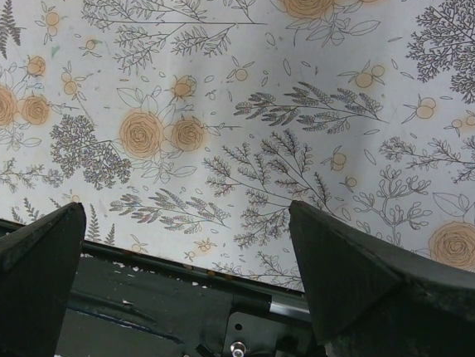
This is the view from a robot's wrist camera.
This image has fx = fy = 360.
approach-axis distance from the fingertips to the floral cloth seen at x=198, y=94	15 cm
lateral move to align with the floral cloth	Right by 1 cm
